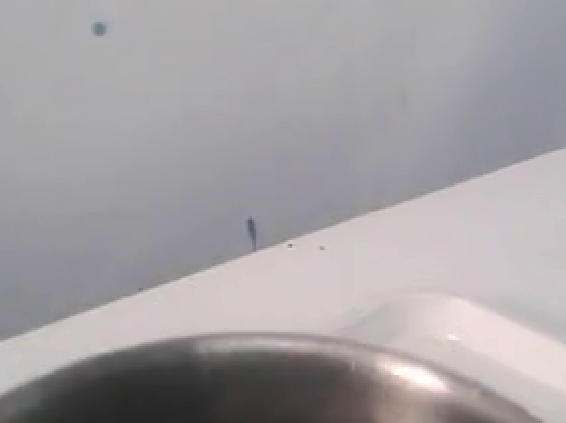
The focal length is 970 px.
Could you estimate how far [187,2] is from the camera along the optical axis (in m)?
0.418

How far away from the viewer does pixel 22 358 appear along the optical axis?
0.356m

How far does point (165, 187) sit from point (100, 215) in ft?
0.109

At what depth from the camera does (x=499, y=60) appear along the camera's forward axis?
546 millimetres

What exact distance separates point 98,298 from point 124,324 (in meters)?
0.075

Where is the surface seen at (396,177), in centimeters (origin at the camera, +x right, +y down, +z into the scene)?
(6.2, -1.9, 53.3)

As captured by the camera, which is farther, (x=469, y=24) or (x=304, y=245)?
(x=469, y=24)

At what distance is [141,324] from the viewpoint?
0.375m

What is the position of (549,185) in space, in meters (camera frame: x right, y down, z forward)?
(0.130, -0.013, 0.478)

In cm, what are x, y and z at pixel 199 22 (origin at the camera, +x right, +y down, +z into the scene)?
(-3.7, -8.3, 42.5)

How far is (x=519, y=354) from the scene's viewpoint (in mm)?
344

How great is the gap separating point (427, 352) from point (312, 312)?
4.9 centimetres

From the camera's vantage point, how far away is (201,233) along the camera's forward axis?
46.9cm

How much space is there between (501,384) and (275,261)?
119 mm

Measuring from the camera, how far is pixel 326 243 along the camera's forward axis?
1.416 feet

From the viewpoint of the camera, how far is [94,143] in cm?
41.7

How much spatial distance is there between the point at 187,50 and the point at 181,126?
0.115 ft

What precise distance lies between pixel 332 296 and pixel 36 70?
0.149 meters

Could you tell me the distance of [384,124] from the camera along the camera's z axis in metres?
0.513

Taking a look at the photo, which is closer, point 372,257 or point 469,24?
point 372,257
